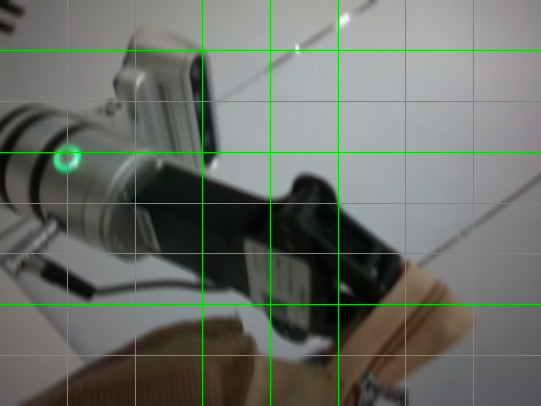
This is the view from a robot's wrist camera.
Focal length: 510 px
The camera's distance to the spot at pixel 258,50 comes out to 73cm.
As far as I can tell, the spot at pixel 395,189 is 78cm from the camera.
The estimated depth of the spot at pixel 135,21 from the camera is 69cm.
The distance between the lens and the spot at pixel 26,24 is 66cm.
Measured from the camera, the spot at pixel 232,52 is 72cm away.
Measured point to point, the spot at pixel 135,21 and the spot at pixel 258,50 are 17cm apart.
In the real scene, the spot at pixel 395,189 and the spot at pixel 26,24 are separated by 56cm, point to point.
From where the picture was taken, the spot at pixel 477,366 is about 68cm away.
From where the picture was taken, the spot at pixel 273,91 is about 74cm away.
